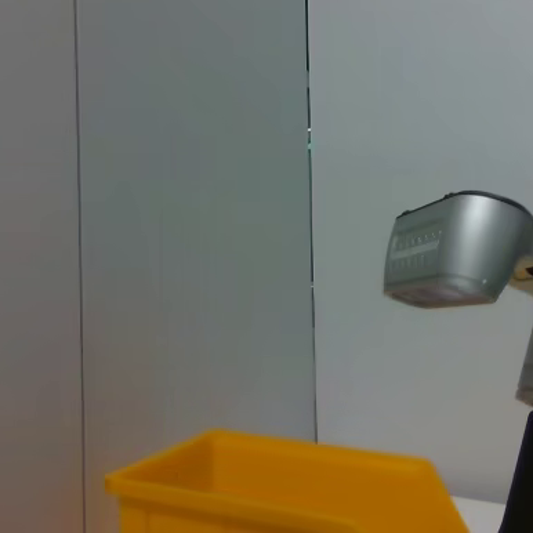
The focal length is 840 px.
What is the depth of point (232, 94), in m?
0.83
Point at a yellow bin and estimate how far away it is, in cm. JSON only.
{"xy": [224, 481], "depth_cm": 67.4}
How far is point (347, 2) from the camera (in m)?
0.96
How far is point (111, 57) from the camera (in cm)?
66.9
